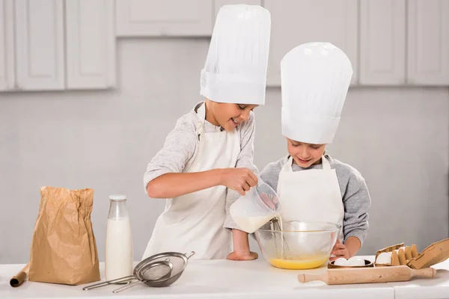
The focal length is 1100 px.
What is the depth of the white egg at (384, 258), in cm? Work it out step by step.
Edges: (375, 260), (391, 260)
Real size: about 4.2 cm
Size in pixels = 391 - 375 = 16 px
Depth = focal length * real size / size in pixels = 1100 * 4.2 / 16 = 288.8 cm
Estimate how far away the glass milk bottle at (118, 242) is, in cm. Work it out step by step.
Edges: (118, 194), (118, 278)
Real size: about 21.7 cm
Size in pixels = 278 - 194 = 84 px
Depth = focal length * real size / size in pixels = 1100 * 21.7 / 84 = 284.2 cm
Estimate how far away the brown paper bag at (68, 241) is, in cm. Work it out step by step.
Edges: (63, 187), (63, 284)
Real size: about 24.8 cm
Size in pixels = 284 - 187 = 97 px
Depth = focal length * real size / size in pixels = 1100 * 24.8 / 97 = 281.2 cm
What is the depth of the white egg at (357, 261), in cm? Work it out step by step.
Edges: (348, 261), (364, 260)
Real size: about 4.4 cm
Size in pixels = sqrt((364 - 348)^2 + (261 - 260)^2) = 16 px
Depth = focal length * real size / size in pixels = 1100 * 4.4 / 16 = 302.5 cm
